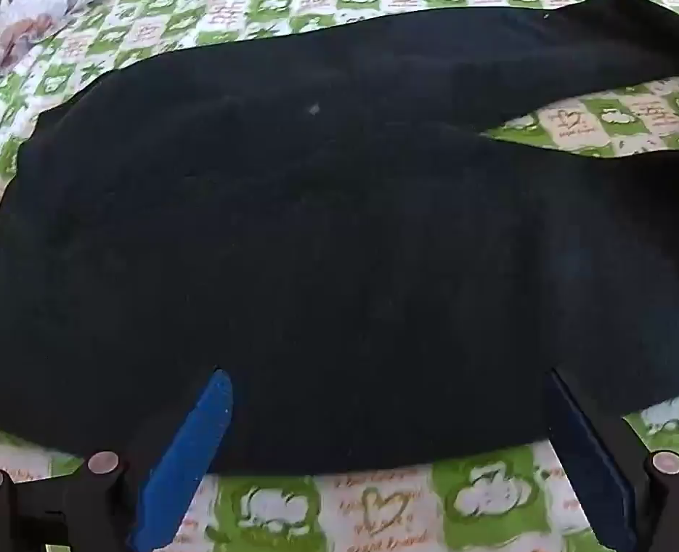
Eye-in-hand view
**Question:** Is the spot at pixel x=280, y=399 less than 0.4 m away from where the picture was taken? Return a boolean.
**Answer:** true

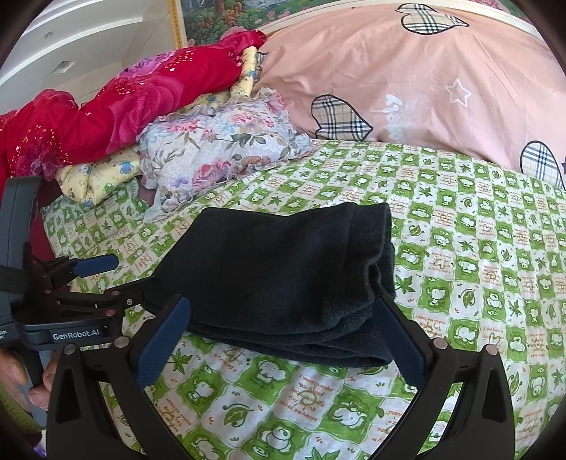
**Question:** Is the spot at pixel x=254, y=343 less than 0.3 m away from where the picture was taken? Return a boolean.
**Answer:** true

